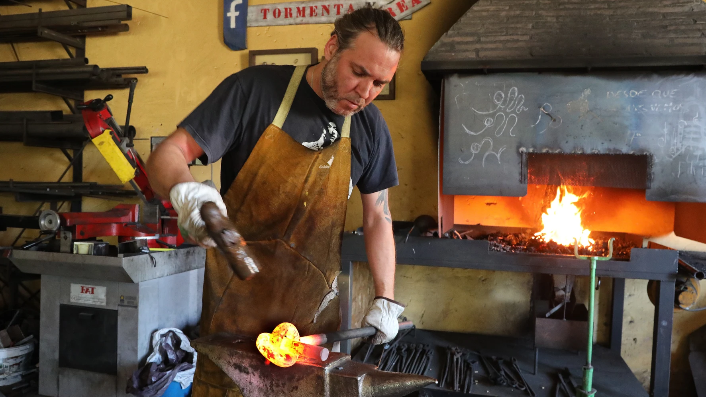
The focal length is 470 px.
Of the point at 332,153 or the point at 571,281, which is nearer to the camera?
the point at 332,153

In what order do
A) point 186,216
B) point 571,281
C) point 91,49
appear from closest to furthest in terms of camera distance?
1. point 186,216
2. point 571,281
3. point 91,49

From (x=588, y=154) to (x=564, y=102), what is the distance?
35 centimetres

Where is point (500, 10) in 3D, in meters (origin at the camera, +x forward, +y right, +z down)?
(2.92, 0.93, -1.18)

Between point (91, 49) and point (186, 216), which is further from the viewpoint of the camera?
point (91, 49)

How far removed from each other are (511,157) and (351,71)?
5.31ft

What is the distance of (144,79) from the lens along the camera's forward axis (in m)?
4.07

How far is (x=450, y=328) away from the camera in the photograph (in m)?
3.70

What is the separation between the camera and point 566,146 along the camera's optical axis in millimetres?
2742

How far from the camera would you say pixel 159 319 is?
306 centimetres

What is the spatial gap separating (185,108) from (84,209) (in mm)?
1308

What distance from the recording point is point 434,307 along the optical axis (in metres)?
3.71

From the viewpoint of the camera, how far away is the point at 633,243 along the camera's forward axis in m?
3.14

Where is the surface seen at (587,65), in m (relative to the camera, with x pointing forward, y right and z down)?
(2.63, 1.33, -0.76)

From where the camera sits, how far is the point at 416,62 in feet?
11.7

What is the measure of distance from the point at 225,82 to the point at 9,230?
3966 millimetres

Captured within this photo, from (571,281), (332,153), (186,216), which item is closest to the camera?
(186,216)

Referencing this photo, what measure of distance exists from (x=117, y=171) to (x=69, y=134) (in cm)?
102

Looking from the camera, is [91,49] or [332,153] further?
[91,49]

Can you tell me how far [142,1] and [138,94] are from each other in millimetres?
807

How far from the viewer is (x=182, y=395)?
2884mm

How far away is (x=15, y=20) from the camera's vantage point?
3.92 meters

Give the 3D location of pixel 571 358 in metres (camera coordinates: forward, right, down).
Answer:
(3.22, 1.52, 1.11)
